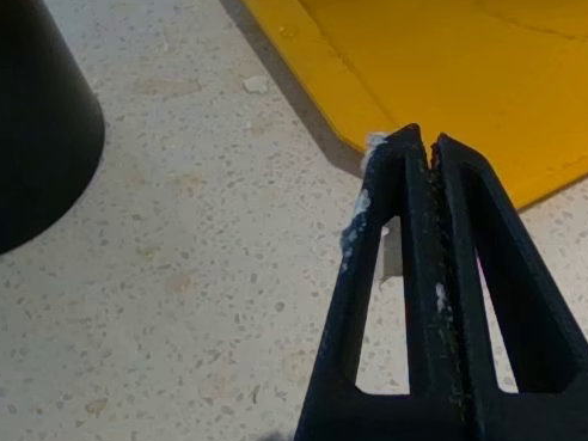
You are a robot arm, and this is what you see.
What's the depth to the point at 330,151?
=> 402 millimeters
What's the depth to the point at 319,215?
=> 382 millimeters
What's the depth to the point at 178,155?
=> 409 millimeters
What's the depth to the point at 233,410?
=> 333 millimeters
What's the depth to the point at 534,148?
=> 390 millimeters
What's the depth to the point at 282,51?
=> 403 millimeters
